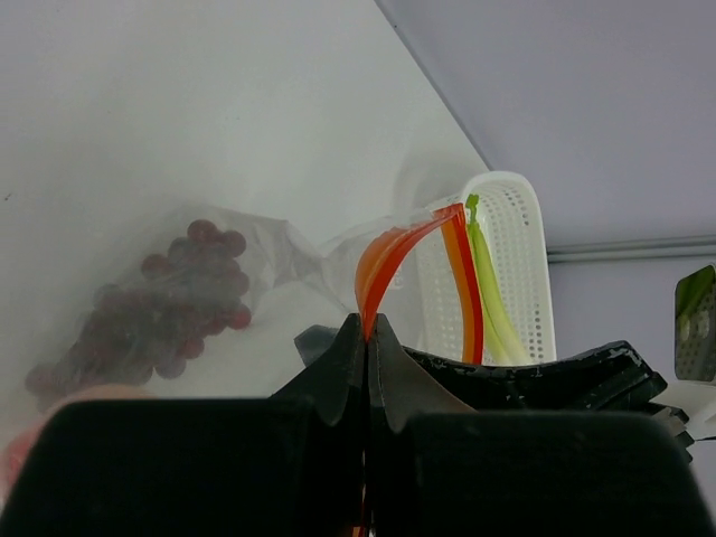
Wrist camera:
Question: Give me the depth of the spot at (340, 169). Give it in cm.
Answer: It's about 47.7 centimetres away.

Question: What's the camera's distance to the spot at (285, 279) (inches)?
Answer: Roughly 16.3 inches.

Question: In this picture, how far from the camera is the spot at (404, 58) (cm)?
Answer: Roughly 57.1 centimetres.

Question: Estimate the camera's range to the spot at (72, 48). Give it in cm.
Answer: 29.8 centimetres, roughly.

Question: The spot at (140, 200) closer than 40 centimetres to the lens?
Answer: yes

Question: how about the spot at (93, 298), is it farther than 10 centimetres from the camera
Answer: yes

